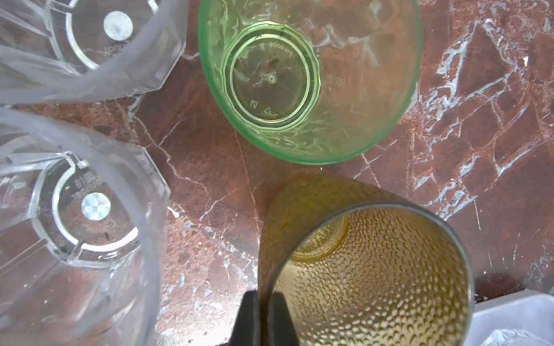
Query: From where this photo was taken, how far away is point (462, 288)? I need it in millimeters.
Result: About 106 millimeters.
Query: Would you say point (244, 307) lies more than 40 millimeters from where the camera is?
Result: Yes.
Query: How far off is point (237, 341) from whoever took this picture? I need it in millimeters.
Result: About 75 millimeters.
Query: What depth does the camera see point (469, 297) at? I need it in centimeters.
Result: About 10.5 centimeters.
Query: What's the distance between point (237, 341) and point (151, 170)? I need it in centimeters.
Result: About 10.6 centimeters.
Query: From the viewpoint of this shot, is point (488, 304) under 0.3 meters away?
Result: Yes.
